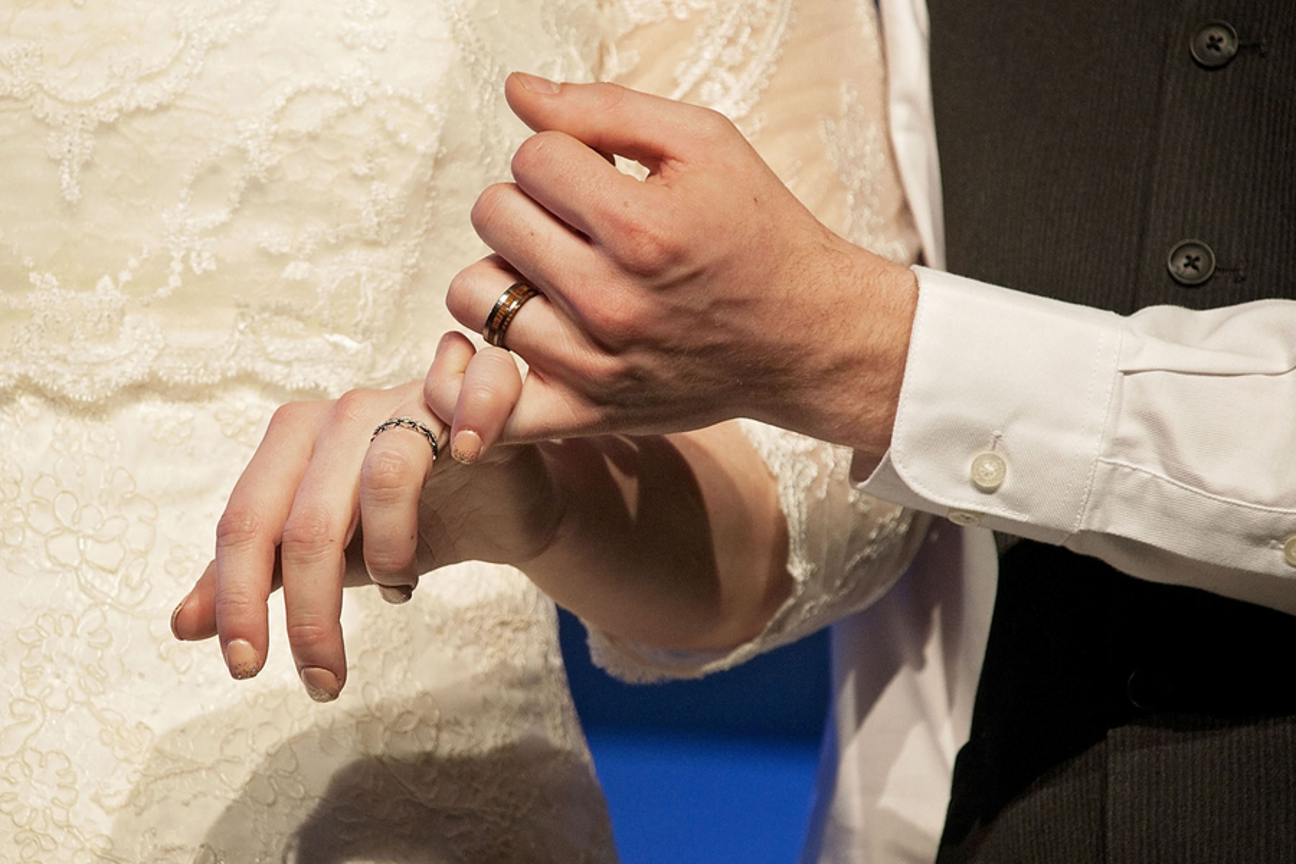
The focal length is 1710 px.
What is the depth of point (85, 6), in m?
0.726
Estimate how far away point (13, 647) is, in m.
0.711
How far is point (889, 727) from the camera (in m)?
0.918
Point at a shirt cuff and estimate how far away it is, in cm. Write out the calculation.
Pixel: (1001, 408)
Edge pixels: (978, 523), (1021, 295)
Size in pixels = sqrt((1021 - 978)^2 + (523 - 295)^2) = 232 px
Actual size ≈ 8.8 cm
Depth = focal length * actual size / size in pixels = 1710 * 8.8 / 232 = 64.9 cm
